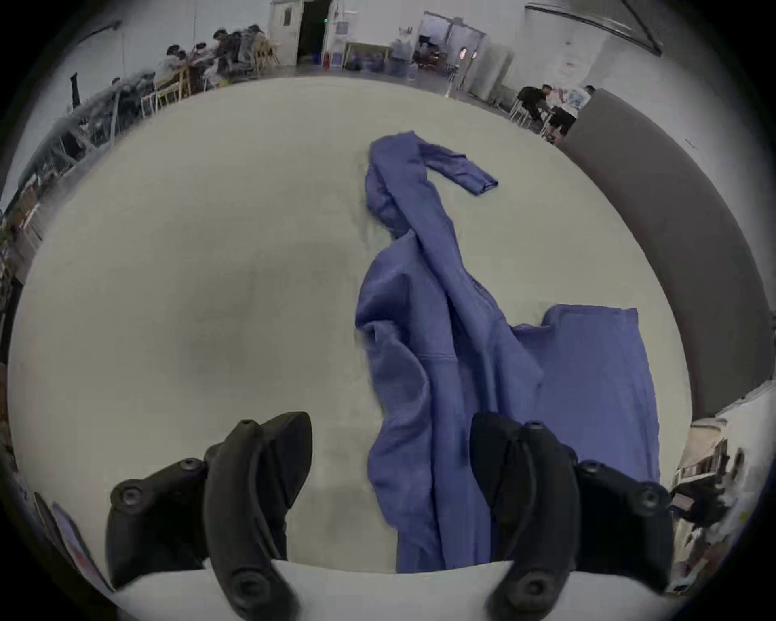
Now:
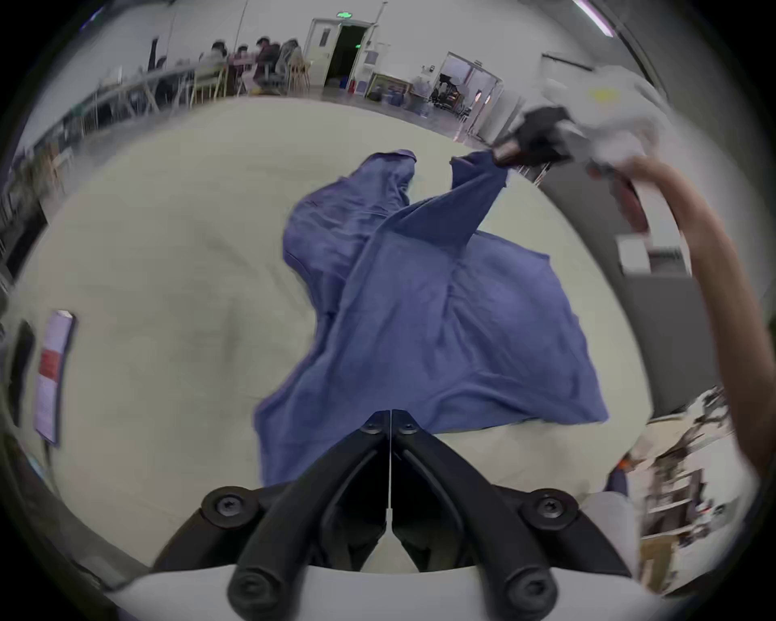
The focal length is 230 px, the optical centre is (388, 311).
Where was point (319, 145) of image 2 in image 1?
[260, 142]
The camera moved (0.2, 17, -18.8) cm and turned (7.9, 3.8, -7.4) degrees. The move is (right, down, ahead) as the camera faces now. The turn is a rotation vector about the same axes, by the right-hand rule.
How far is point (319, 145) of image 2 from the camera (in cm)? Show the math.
Match in image 1: (260, 142)
Lens distortion: too large to triangulate
Depth by eye ≈ 42.9 cm
